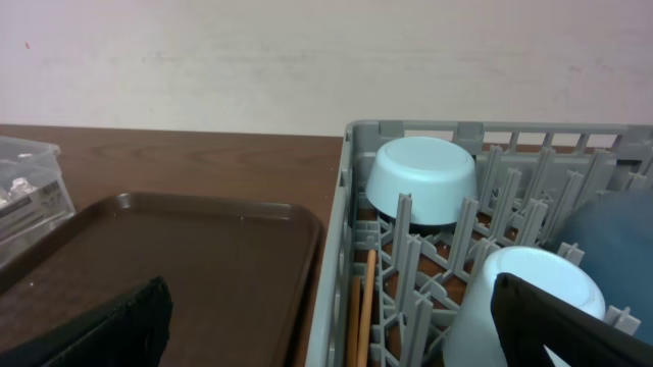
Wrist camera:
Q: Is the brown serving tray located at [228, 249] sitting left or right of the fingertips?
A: left
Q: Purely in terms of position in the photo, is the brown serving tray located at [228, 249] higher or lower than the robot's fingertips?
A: higher
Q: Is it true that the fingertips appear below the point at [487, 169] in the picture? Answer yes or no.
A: yes
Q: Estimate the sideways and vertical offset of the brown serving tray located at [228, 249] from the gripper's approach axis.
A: 10.7 cm to the left; 14.8 cm down
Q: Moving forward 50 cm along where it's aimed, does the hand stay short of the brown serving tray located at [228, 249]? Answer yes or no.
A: no
